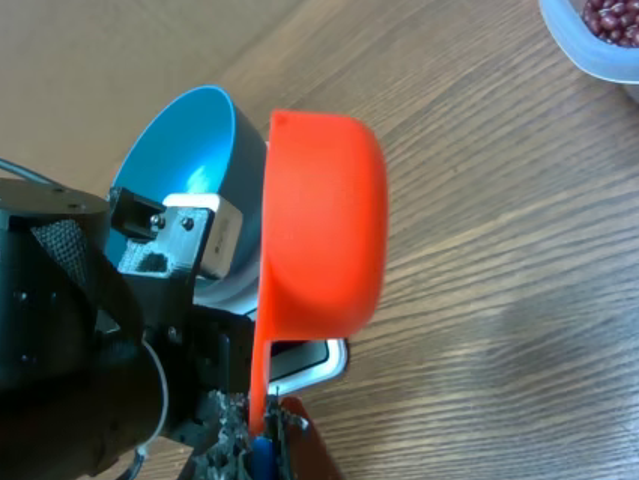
The 3D distance between the point at (638, 115) and the point at (47, 224) comes to 28 cm.
The picture puts the point at (483, 71) at a depth of 34 cm.
Given the point at (624, 2) and the point at (109, 33), the farther one from the lens is the point at (109, 33).
Relative to the camera, the point at (47, 224) sits at a depth of 14 cm.
When the point at (310, 456) and the point at (635, 342) are compared by distance to the camera, the closer is the point at (310, 456).
